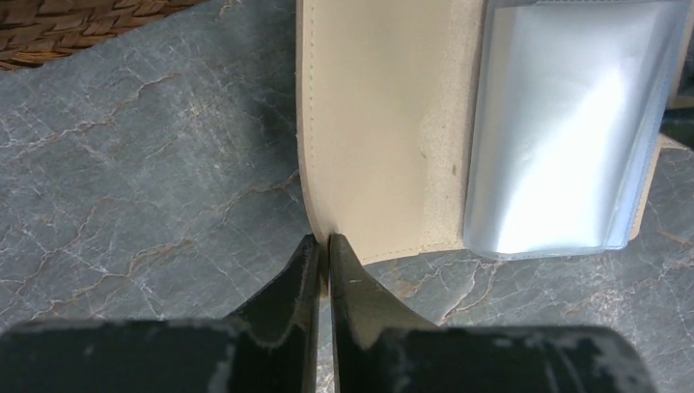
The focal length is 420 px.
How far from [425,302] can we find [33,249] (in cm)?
16.4

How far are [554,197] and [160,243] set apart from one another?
155 millimetres

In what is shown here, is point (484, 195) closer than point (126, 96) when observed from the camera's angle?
No

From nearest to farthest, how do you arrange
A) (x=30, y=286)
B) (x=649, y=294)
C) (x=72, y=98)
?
(x=72, y=98) → (x=30, y=286) → (x=649, y=294)

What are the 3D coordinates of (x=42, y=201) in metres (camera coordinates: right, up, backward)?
(-0.114, -0.002, -0.151)

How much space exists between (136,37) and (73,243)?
0.084 meters

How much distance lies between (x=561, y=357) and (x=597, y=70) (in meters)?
0.142

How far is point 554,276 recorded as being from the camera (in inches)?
7.72

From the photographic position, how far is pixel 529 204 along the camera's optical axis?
162 mm

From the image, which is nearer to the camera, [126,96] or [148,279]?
[126,96]

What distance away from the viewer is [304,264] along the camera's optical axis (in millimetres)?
112

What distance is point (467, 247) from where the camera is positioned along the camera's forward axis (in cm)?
17.7

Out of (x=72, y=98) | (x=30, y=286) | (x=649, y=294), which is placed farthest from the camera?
(x=649, y=294)

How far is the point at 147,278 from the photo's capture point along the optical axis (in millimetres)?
168

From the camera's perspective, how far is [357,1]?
13.4 centimetres

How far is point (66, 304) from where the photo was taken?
0.167m

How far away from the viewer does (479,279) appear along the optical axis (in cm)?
19.1

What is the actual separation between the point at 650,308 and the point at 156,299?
0.764 ft

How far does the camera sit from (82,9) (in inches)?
3.69

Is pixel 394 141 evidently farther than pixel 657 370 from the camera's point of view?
No

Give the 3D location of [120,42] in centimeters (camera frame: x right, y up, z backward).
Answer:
(-7.7, 5.2, -13.7)

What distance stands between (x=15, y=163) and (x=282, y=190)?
97mm

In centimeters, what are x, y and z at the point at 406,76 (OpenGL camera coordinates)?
(2.1, 4.2, -14.8)
